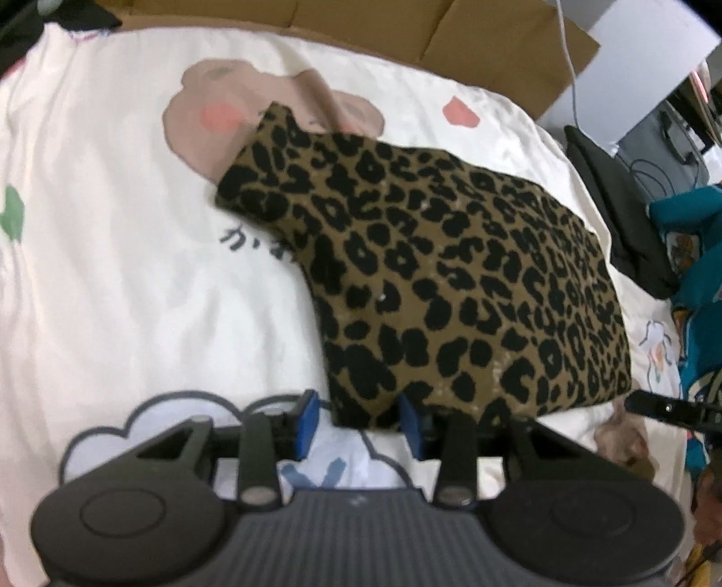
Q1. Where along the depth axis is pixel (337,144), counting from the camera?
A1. 23.3 cm

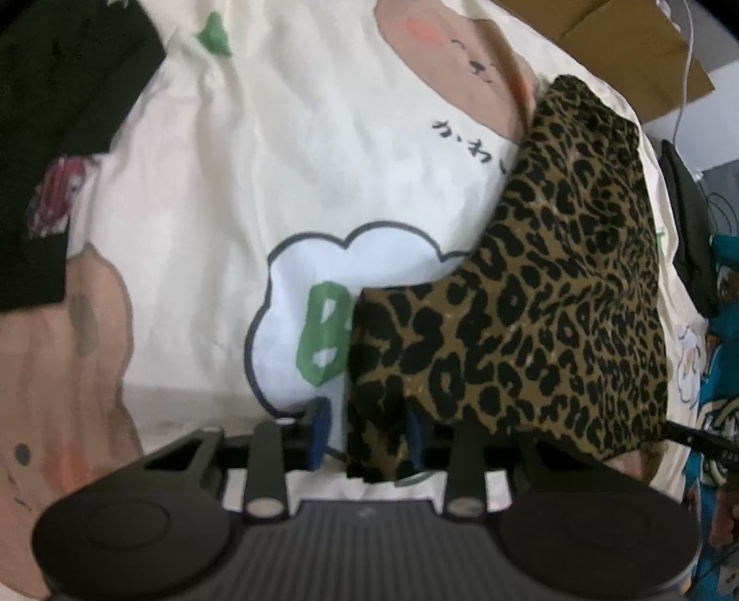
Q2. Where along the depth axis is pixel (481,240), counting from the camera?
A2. 20.0 cm

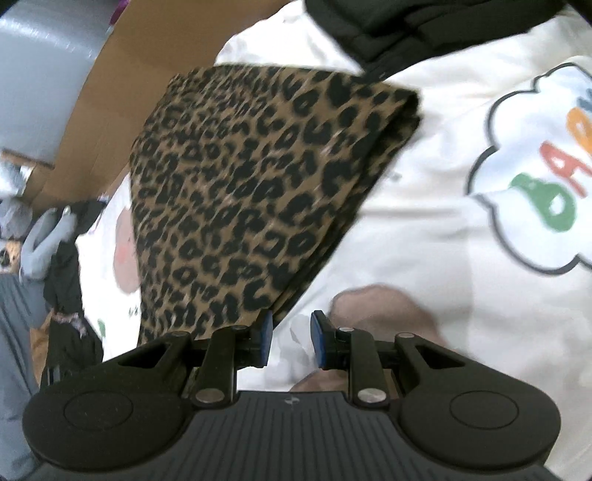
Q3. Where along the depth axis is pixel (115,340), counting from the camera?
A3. 39.3 cm

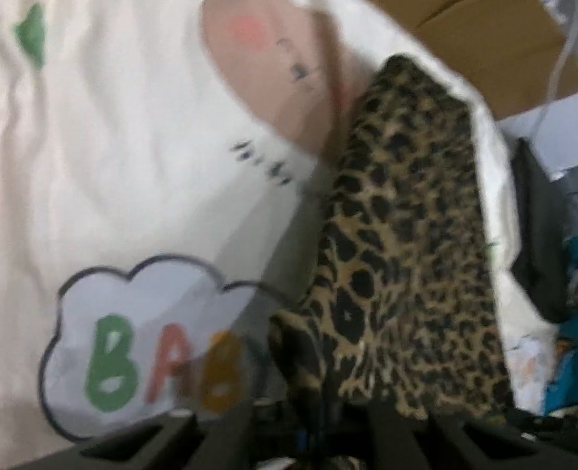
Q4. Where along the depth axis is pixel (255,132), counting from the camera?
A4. 28.5 cm

